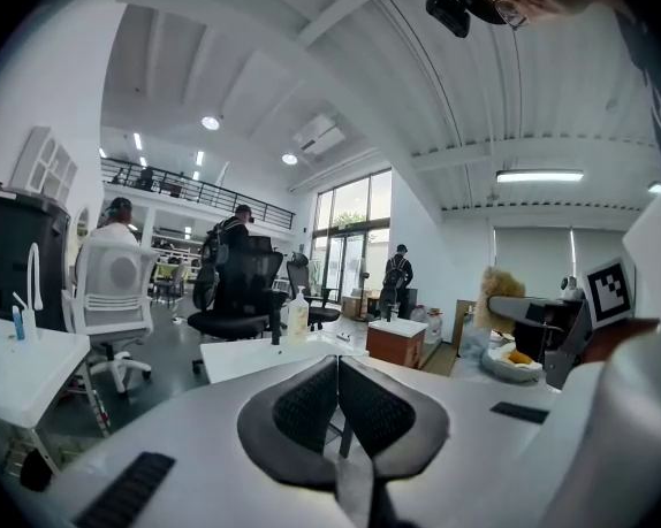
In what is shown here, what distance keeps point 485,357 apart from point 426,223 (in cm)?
289.1

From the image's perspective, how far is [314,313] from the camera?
1.900 meters

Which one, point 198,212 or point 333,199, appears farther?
point 333,199

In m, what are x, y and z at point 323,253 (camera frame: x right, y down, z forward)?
(-0.265, -0.367, 6.140)

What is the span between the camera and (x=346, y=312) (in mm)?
4250

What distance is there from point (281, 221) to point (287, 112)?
3833mm

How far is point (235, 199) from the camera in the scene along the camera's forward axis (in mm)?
5533

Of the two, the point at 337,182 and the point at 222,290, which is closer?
the point at 222,290

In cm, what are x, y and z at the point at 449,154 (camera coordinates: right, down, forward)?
(141.6, -133.5, 166.4)

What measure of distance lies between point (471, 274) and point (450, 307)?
78.9 centimetres

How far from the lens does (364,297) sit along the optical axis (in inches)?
163.42

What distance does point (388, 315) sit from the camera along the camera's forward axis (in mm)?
1673

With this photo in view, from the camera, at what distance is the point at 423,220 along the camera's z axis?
144.80 inches

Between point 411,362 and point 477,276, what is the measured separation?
103.48 inches

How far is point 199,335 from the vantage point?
5.542 ft

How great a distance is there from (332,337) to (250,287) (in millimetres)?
855

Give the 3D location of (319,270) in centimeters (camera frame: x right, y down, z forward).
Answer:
(-37.9, 23.8, 602.4)

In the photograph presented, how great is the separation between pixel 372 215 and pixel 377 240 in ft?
2.671

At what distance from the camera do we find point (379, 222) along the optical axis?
4.699m

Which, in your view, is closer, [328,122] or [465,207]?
[465,207]

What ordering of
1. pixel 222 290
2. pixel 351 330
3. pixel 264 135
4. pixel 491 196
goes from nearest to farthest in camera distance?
pixel 222 290 < pixel 491 196 < pixel 351 330 < pixel 264 135

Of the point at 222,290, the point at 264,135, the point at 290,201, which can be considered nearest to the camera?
the point at 222,290

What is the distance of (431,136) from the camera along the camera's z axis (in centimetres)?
158.3
